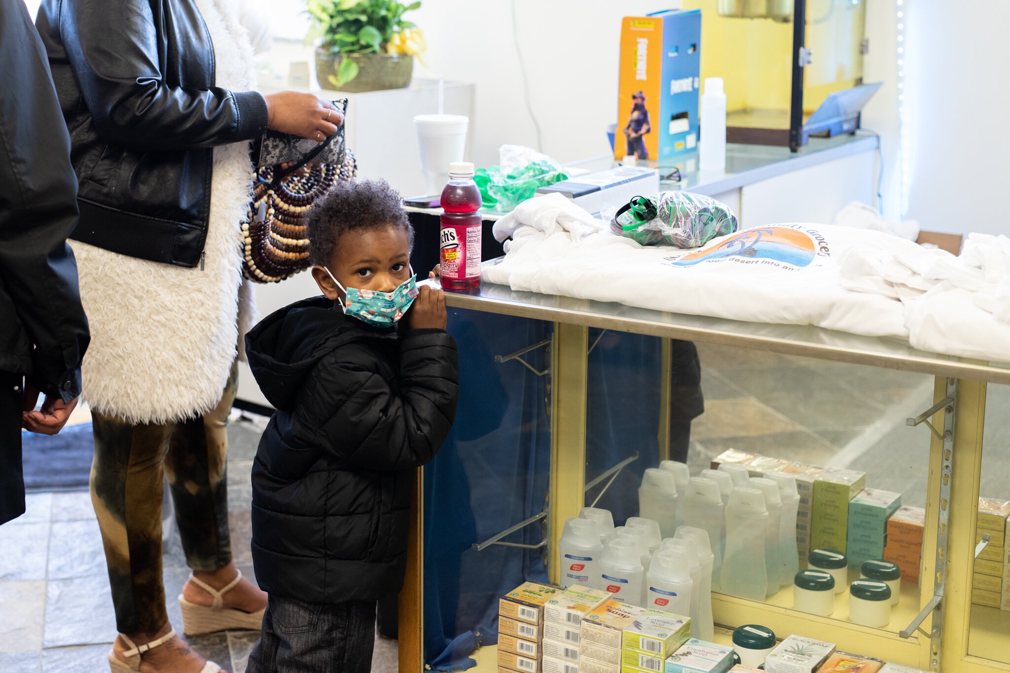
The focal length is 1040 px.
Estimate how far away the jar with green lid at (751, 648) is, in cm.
164.6
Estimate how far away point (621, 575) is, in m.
1.732
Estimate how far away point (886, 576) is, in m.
1.622
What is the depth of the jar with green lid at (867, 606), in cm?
162.3
